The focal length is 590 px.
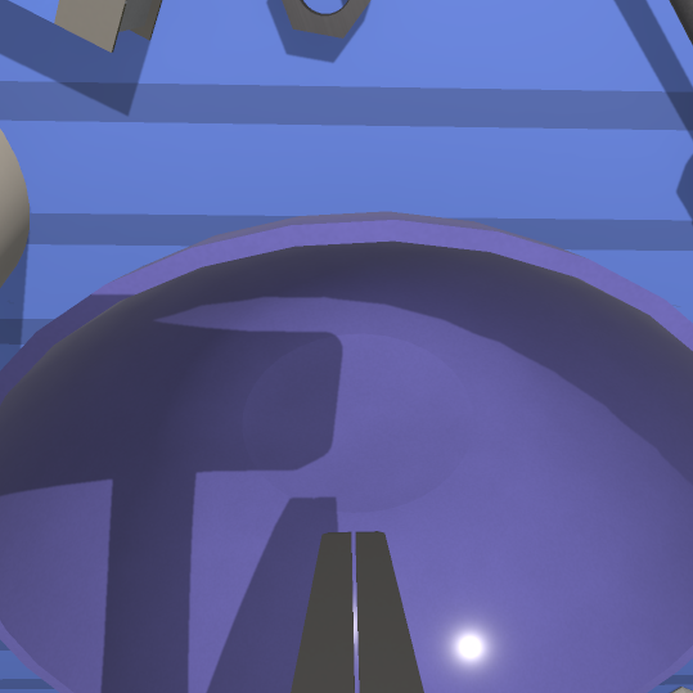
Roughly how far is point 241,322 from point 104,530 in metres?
0.064

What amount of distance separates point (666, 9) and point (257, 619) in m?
0.181

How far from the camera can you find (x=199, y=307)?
125 millimetres

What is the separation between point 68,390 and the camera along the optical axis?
117 mm

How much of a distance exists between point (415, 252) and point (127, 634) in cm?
12.3

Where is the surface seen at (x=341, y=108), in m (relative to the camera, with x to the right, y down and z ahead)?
(-0.001, -0.049, 0.121)

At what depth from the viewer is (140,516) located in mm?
156

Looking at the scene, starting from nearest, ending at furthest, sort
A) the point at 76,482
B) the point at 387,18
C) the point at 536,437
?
the point at 387,18, the point at 76,482, the point at 536,437

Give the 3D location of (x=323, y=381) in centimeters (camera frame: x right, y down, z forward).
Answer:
(-0.6, 0.9, 15.3)

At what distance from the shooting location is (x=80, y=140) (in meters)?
0.124

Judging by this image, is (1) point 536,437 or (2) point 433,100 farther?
(1) point 536,437

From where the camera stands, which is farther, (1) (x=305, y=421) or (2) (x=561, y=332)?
(1) (x=305, y=421)

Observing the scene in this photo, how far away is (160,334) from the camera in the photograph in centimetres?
12.6

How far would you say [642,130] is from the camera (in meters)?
0.124

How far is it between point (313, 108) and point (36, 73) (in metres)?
0.055

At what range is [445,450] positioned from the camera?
16.6cm

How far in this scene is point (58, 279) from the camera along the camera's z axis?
141mm
